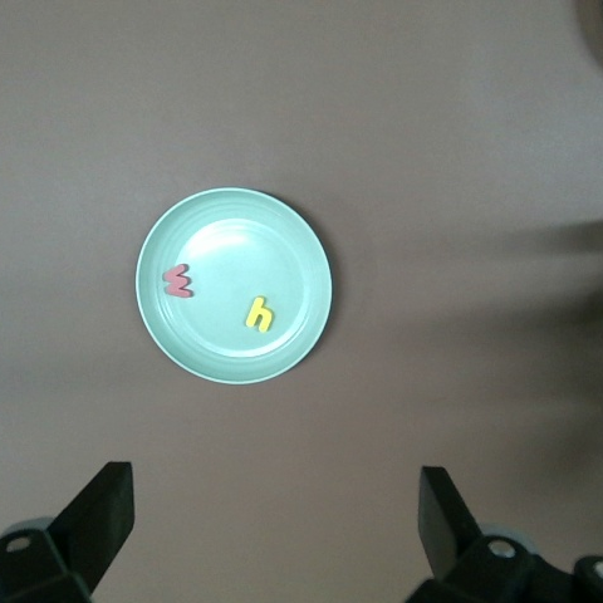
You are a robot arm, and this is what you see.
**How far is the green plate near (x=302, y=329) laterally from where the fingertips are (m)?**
right 0.004

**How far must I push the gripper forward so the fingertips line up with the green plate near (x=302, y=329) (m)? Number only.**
0.341

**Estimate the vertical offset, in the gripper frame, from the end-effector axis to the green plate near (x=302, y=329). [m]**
up 0.009

